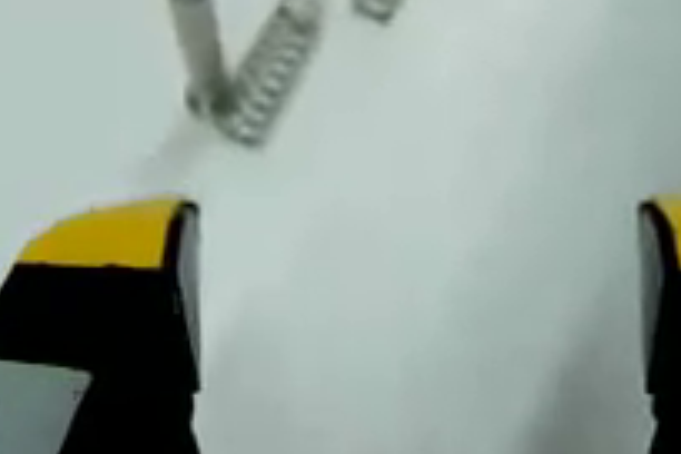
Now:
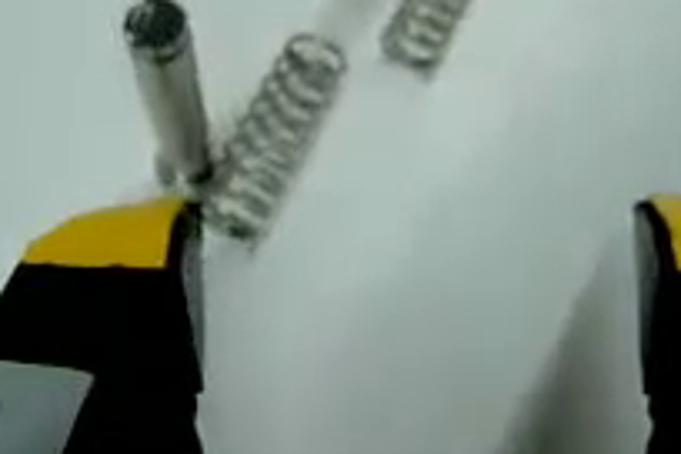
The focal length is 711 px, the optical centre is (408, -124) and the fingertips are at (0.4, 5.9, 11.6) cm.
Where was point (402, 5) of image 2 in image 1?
out of view
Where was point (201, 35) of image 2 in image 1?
out of view
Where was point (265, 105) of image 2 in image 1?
[264, 48]
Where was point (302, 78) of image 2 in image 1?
[290, 27]
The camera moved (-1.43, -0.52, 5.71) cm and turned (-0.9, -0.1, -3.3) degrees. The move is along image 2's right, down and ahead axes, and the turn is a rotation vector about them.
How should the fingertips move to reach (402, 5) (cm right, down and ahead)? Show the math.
In image 1: out of view, so can't triangulate
Depth by eye ≈ 18.3 cm
Right of the camera = (x - centre x) * depth / focal length = (402 - 408) * 18.3 / 711 = -0.2 cm
Down from the camera = (y - centre y) * depth / focal length = (5 - (-124)) * 18.3 / 711 = 3.3 cm
Offset = (right, down, depth) - fingertips = (-0.2, 3.3, 18.3) - (0.4, 5.9, 11.6) = (-0.6, -2.6, 6.7) cm
Would closing now pinch that exact spot? no
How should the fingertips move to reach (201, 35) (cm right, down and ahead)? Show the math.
In image 1: out of view, so can't triangulate
Depth by eye ≈ 17.2 cm
Right of the camera ≈ -5.3 cm
Down from the camera ≈ 4.0 cm
Offset = (right, down, depth) - fingertips = (-5.3, 4.0, 17.2) - (0.4, 5.9, 11.6) = (-5.7, -1.9, 5.6) cm
Would closing now pinch that exact spot? no
